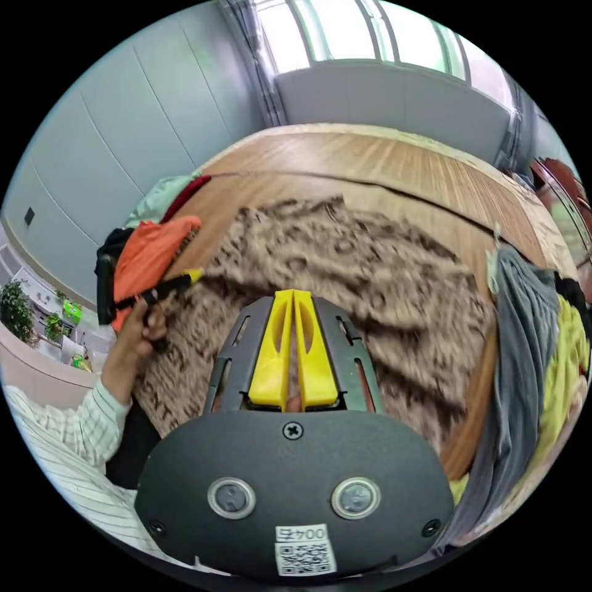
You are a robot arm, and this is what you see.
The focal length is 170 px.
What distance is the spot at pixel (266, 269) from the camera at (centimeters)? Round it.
28 cm
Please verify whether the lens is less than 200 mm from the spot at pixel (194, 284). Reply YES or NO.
NO
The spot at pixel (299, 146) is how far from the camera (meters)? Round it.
0.57 m
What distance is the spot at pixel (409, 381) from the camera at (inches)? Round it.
7 in
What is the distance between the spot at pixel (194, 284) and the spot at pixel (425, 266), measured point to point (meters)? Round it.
0.44 m
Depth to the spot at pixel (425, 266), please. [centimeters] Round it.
24 cm
